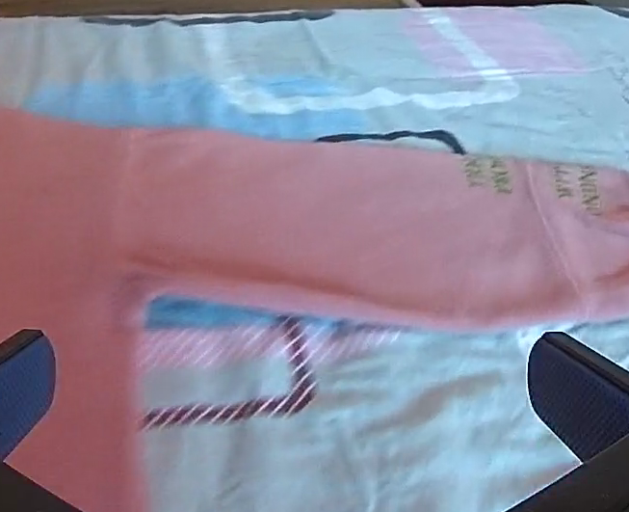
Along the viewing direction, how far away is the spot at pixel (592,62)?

64.8cm

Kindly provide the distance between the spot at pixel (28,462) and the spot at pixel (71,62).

37.8cm

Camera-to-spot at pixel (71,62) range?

55.3cm

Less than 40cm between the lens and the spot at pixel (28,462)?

yes

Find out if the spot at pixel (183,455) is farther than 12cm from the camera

yes

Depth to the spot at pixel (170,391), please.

31.8cm

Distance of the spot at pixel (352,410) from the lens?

32.1cm

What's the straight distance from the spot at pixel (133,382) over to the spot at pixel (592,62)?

53.9cm

